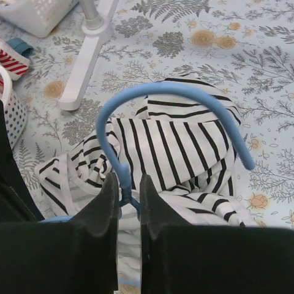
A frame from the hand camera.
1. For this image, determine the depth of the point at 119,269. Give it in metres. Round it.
0.07
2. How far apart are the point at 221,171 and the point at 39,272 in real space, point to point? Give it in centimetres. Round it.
30
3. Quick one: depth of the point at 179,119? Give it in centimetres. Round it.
36
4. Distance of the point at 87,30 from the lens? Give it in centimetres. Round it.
45
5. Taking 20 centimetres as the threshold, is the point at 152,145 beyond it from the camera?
yep
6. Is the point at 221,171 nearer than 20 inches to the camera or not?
yep
